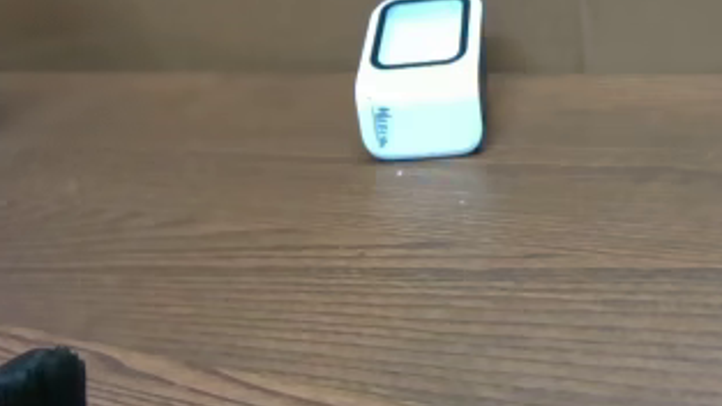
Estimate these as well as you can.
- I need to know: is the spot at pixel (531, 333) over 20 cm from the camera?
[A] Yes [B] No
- A
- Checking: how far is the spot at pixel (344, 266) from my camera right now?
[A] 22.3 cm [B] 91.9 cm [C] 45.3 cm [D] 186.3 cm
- C
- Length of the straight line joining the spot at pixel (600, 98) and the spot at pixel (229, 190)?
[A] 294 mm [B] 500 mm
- A
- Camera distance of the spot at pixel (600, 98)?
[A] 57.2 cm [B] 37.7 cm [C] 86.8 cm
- A
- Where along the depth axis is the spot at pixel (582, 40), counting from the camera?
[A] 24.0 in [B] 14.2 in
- A
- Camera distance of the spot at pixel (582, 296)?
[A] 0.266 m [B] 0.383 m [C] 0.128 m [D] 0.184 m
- B
